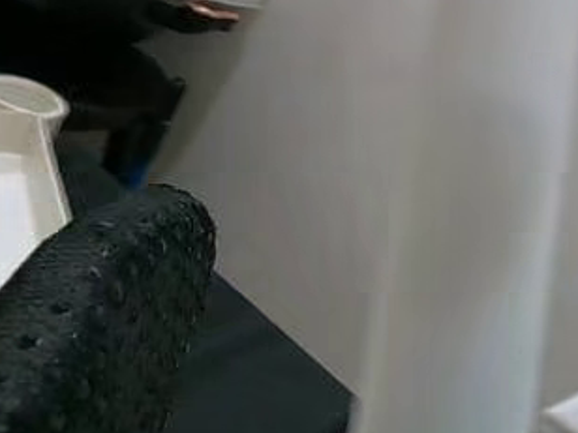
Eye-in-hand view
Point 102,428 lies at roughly 7.2 cm from the camera.
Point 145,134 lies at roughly 79.8 cm from the camera.
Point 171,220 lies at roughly 9.2 cm from the camera.
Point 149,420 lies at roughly 8.2 cm from the camera.
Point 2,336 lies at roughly 6.9 cm from the camera.
